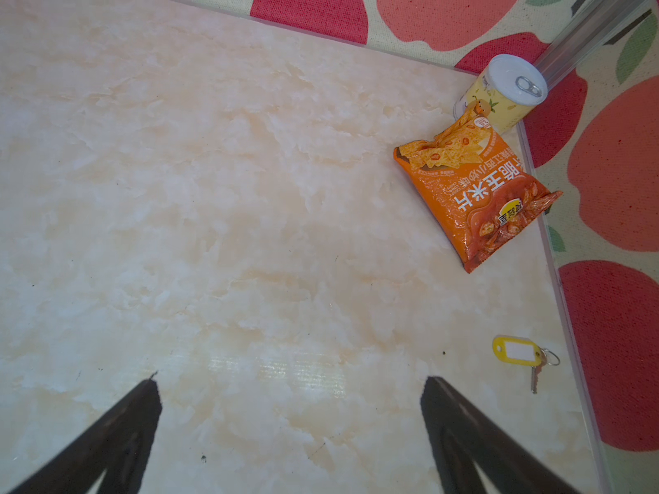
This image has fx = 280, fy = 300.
- Suppose the image is mirrored across its vertical midline. Is the orange snack packet located at (482, 196) then left or right of centre?
- left
- Which side, right or left, should the arm veer to deliberately nudge the yellow tag located at (515, 350)?
- right
- If the robot's rightward approach in the camera view was meant to end in line with the yellow tag located at (515, 350), which error did it make, overshot or stopped short?
- stopped short
- Suppose the gripper picks items starting from the bottom of the frame and working up. Which of the yellow tag located at (515, 350) or the orange snack packet located at (482, 196) does it pick first?
- the yellow tag
